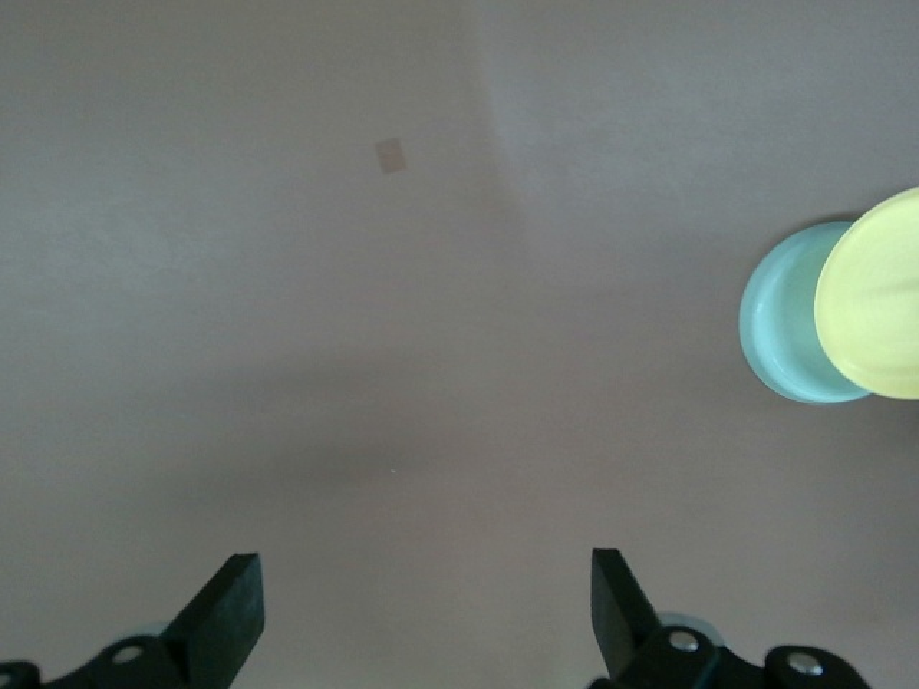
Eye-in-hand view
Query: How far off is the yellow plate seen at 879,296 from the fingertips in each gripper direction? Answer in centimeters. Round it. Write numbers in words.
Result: Right by thirty-one centimetres; up by eight centimetres; forward by twenty-four centimetres
